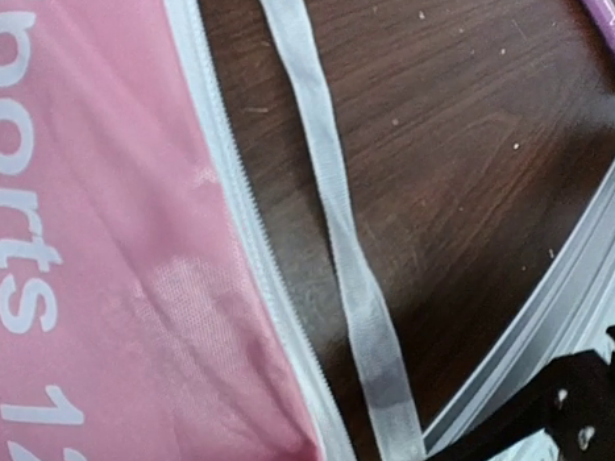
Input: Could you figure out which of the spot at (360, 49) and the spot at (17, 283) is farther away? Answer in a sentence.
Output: The spot at (360, 49) is farther.
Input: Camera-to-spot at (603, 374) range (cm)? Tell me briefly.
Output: About 12.1 cm.
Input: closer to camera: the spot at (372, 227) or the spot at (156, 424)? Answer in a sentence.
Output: That's the spot at (156, 424).
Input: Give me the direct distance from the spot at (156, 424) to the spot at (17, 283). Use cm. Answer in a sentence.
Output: It's about 5.4 cm.
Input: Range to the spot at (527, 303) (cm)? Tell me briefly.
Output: Close to 21.8 cm.
